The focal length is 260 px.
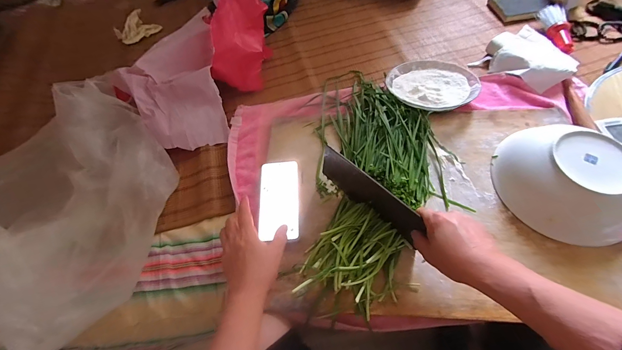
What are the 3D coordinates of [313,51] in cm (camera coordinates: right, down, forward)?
(0.5, -32.5, 69.4)

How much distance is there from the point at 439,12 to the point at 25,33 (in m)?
1.149

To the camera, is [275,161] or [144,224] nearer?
[144,224]

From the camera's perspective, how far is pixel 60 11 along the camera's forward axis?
2.608 ft

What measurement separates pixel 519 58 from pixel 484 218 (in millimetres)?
373

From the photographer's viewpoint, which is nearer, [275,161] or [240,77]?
[275,161]

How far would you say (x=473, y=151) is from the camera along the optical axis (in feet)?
1.578

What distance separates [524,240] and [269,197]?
0.421m

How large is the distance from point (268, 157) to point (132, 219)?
0.261 m

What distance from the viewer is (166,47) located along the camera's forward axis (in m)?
0.607

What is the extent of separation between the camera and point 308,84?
2.119 ft

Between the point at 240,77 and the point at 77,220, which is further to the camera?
the point at 240,77

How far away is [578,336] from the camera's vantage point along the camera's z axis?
0.738 feet

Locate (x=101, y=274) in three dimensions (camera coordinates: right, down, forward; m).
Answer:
(-0.354, 0.167, 0.443)

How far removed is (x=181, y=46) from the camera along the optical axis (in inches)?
24.19

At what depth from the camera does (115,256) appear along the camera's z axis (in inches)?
17.99

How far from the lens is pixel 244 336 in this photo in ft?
0.999

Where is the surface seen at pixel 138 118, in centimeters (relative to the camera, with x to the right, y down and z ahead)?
(-36.0, -11.7, 54.8)

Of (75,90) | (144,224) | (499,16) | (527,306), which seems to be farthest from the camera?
(499,16)

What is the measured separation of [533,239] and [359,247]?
10.70 inches

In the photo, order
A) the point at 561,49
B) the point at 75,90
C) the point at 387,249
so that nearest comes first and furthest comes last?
1. the point at 387,249
2. the point at 75,90
3. the point at 561,49

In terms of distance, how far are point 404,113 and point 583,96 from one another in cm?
36.8

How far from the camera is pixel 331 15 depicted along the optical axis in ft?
2.513
